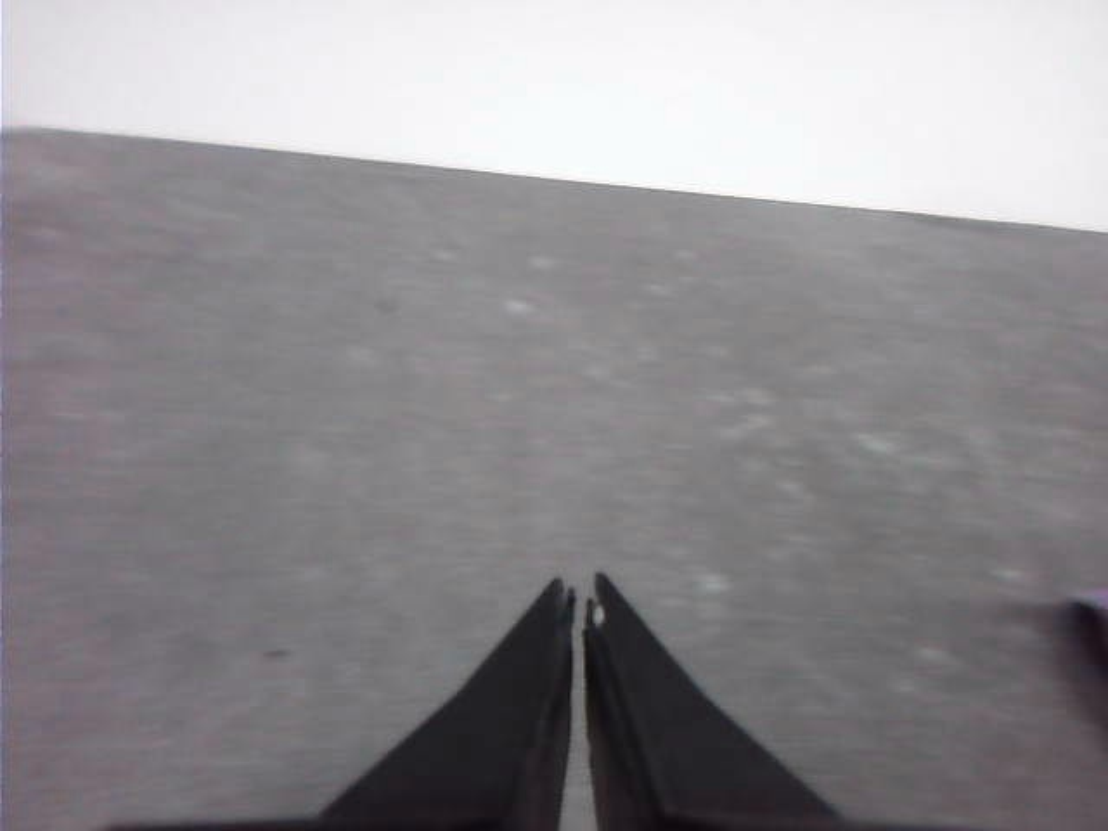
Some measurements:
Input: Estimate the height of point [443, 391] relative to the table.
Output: 0.0 cm.
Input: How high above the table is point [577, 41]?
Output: 11.3 cm.
